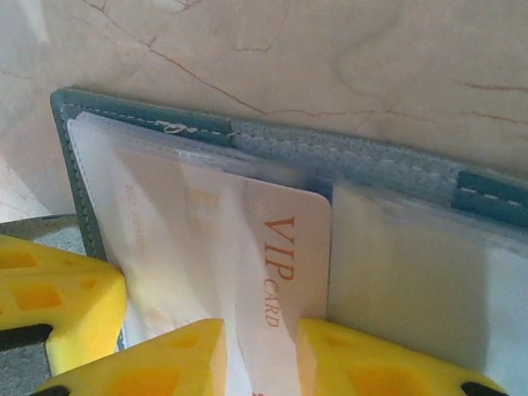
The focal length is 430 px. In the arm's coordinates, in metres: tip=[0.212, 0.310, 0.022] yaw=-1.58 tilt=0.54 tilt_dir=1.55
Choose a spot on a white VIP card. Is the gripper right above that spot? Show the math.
White VIP card: pixel (219, 243)
Spot straight below the gripper: (271, 328)
Error right in the image ≈ -0.013 m
Error up in the image ≈ 0.019 m
Image right, in the arm's axes = (cos(yaw), sin(yaw)) = (cos(-1.58), sin(-1.58)) = (-0.009, -1.000)
Image up, in the arm's axes = (-sin(yaw), cos(yaw)) = (1.000, -0.009)
Move = error right × image right + error up × image up = -0.013 × (-0.009, -1.000) + 0.019 × (1.000, -0.009) = (0.019, 0.013) m
Target = tip + move = (0.212, 0.310) + (0.019, 0.013) = (0.231, 0.323) m
Distance to move = √(0.019² + 0.013²) = 0.023 m
Lined up (within 0.02 m)? 0.023 ≥ 0.02, so no
